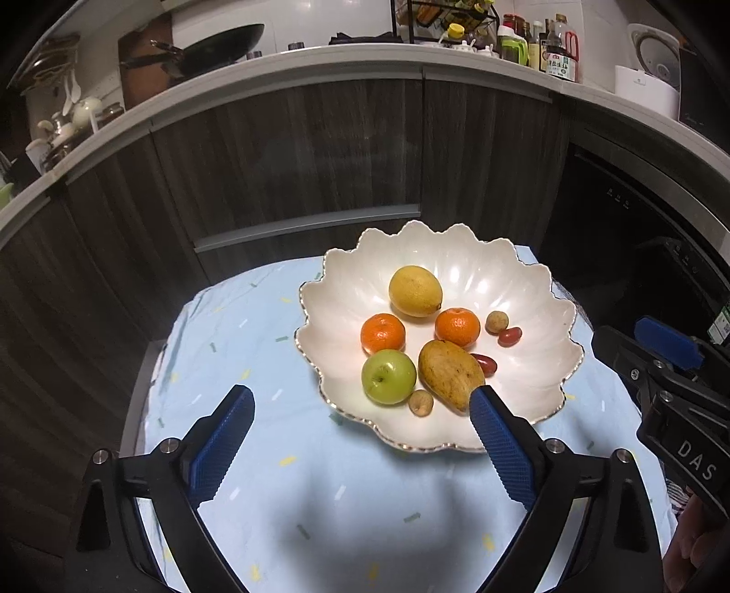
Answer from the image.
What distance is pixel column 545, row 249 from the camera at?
70.2 centimetres.
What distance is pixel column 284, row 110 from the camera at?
43.5 centimetres.
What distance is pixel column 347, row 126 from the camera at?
48.2 centimetres.
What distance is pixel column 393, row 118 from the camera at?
47.9 centimetres.
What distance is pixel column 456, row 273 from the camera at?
34.3 centimetres.
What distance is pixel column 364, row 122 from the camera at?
48.0 centimetres.
